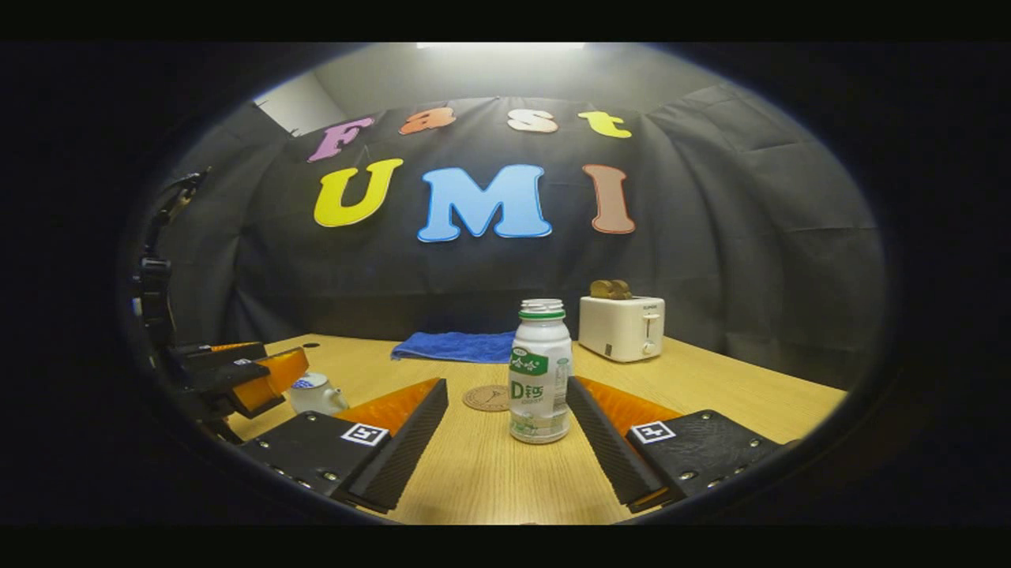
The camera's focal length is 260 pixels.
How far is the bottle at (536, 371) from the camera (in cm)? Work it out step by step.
True size ≈ 5.5 cm
Edge pixels: (509, 371), (573, 371)
Apparent size = 573 - 509 = 64 px
Depth = focal length · true size / apparent size = 260 · 5.5 / 64 = 22.3 cm
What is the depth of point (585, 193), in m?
0.654
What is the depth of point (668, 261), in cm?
65.5
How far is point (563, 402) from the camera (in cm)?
21.3
